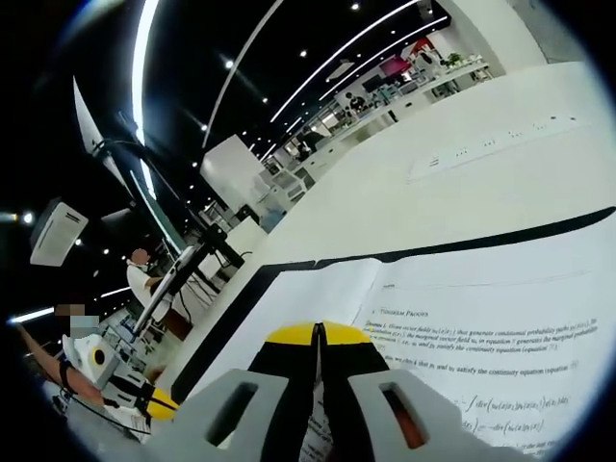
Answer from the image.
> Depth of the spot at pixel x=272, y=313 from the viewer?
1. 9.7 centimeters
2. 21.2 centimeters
2
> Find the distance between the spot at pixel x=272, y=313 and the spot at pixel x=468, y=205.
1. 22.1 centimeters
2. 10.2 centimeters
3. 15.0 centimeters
1
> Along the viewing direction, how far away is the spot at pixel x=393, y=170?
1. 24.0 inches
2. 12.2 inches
2
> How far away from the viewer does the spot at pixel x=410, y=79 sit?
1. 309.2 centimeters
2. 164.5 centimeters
1
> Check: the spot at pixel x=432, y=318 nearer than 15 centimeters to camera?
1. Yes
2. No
1
